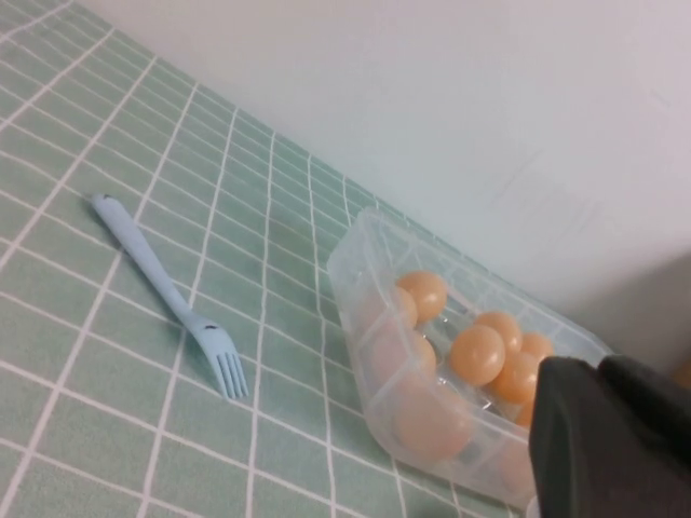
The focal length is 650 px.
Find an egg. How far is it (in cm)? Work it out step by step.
Pixel: (478, 353)
Endpoints: (458, 374), (498, 334)
Size in the image = √((498 − 458)² + (374 − 334)²) = 57 px
Physical size ≈ 4.3 cm
Distance from the camera = focal length × physical size / size in the image = 650 × 4.3 / 57 = 49.0 cm
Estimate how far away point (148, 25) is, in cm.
65.9
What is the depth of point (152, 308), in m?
0.34
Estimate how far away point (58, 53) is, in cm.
52.3
